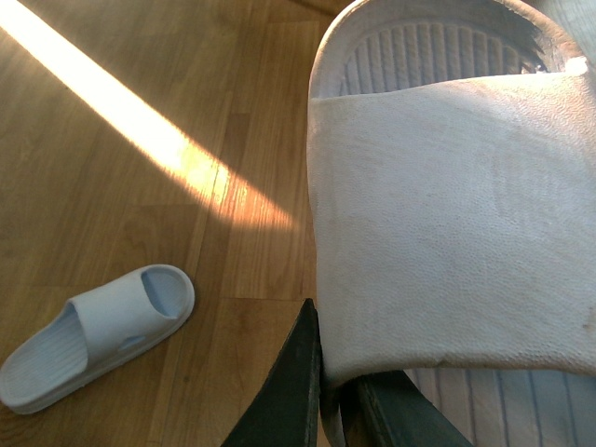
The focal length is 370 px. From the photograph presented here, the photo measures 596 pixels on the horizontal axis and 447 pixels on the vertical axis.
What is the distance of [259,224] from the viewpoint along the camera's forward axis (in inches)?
21.08

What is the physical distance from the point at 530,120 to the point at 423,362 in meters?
0.063

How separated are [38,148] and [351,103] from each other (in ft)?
2.502

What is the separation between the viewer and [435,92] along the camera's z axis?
0.310ft

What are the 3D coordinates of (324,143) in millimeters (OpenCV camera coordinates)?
(7, -21, 94)

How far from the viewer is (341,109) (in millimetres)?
98

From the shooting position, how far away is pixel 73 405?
44.9 centimetres

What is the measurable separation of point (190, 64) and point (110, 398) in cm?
58.3

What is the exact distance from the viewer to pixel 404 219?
0.076 m

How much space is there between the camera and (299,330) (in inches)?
3.06

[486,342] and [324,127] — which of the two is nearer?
[486,342]

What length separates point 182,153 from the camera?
24.23 inches

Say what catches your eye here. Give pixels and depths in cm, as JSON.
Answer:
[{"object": "held slide", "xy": [448, 213], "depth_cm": 7.5}]

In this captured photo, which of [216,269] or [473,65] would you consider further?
[216,269]

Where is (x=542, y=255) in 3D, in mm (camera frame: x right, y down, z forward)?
(46, 5, 69)

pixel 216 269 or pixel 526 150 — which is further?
pixel 216 269

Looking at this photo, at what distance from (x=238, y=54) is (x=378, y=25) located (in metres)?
0.659

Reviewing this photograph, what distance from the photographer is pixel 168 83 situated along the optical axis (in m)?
0.695
